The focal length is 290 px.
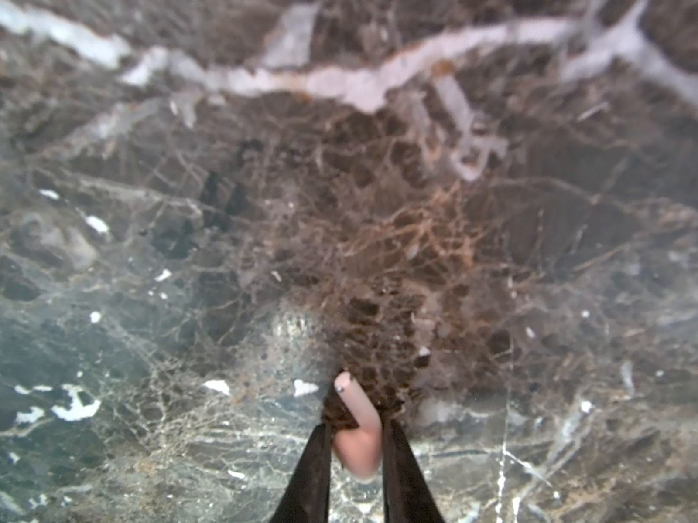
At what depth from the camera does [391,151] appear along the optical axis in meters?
0.065

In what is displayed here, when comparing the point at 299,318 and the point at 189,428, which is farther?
the point at 189,428

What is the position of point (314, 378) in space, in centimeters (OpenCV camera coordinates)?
(-1.0, 3.4, 8.9)

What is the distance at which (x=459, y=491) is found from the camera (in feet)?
0.328

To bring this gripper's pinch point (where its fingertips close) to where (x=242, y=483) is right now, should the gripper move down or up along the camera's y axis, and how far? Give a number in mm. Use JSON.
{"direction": "down", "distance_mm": 26}

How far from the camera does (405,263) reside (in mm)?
73

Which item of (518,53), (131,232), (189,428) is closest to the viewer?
(518,53)

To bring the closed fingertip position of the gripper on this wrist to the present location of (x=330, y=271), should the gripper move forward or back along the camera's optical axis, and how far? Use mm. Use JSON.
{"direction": "back", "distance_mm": 17}

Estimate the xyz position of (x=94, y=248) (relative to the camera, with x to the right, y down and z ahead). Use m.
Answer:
(-0.069, -0.003, 0.081)

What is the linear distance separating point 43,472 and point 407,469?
0.155 metres

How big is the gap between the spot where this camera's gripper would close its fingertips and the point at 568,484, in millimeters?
74

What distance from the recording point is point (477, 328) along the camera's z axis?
77 mm

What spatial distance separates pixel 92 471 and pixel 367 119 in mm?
162

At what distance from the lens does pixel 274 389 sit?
0.302 feet

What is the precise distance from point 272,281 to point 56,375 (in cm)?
8.7

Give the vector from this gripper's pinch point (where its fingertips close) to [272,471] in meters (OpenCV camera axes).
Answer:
(-0.029, 0.019, 0.014)

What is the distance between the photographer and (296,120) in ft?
0.212

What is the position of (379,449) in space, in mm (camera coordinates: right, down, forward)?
(10, 57, 93)

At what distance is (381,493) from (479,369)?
0.061 m

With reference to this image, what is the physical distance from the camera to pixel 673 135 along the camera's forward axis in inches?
2.28

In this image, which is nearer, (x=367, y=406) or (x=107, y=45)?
(x=107, y=45)

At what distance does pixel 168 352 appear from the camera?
9.1 cm

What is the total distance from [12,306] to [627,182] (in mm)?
167

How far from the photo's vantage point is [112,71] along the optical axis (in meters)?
0.065

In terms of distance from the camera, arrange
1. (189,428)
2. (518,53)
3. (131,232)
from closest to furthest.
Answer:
1. (518,53)
2. (131,232)
3. (189,428)

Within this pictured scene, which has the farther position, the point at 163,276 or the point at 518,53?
the point at 163,276

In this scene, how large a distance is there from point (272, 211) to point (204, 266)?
25 millimetres
